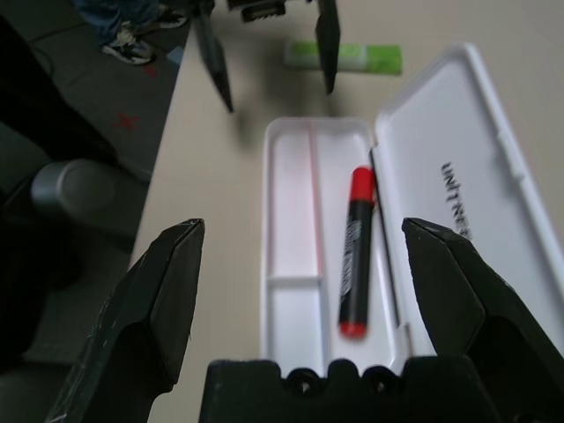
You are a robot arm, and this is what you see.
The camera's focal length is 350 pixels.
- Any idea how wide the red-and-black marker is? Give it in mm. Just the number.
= 16
